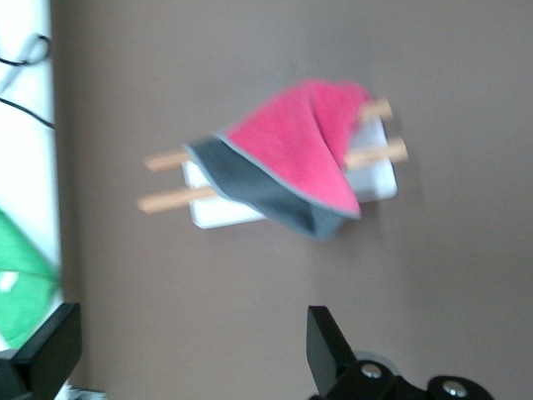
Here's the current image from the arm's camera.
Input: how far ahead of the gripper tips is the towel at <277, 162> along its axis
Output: The fingertips would draw level with the towel at <277, 162> after a forward move of 16.3 centimetres.
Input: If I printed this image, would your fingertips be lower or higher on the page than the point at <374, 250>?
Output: The fingertips are lower in the image.
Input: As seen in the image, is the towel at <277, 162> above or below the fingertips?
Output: In the image, the towel at <277, 162> is above the fingertips.
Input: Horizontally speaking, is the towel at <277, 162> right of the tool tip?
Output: yes
